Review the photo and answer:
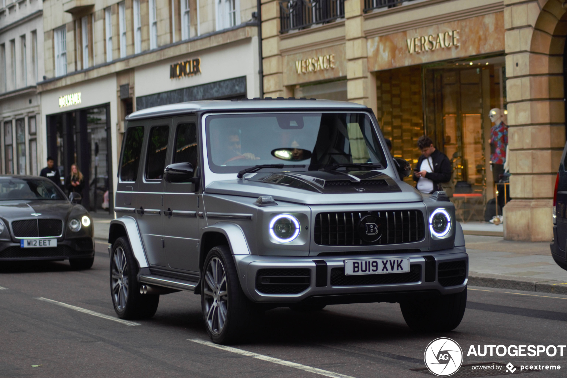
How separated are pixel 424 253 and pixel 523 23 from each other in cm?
1098

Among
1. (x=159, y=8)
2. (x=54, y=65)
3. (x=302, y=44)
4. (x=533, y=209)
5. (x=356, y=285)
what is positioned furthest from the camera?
(x=54, y=65)

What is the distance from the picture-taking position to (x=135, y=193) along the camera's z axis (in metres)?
9.12

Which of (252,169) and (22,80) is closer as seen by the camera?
(252,169)

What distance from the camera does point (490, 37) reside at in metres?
17.7

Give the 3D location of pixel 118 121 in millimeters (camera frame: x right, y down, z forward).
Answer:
(-5903, -2414, 33438)

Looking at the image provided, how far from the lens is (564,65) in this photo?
56.0 ft

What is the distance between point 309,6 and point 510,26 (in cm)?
717

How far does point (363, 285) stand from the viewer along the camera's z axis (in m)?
6.78

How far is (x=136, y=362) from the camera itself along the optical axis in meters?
6.70

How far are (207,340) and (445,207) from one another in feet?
7.13

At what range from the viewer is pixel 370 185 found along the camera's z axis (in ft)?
23.4

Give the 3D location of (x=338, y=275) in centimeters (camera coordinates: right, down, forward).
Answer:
(40, 62, 675)

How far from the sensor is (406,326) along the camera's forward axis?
822 cm

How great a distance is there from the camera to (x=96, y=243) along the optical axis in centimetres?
2227

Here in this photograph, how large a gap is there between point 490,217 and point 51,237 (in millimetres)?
8912

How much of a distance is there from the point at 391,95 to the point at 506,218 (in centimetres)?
510

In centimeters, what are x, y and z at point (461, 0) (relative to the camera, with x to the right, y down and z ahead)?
(349, -367, 1823)

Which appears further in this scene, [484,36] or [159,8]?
[159,8]

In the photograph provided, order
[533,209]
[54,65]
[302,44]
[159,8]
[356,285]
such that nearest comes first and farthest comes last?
1. [356,285]
2. [533,209]
3. [302,44]
4. [159,8]
5. [54,65]

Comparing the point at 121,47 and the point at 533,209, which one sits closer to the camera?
the point at 533,209

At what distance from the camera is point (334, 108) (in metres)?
8.23

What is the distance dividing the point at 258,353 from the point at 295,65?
57.3 feet
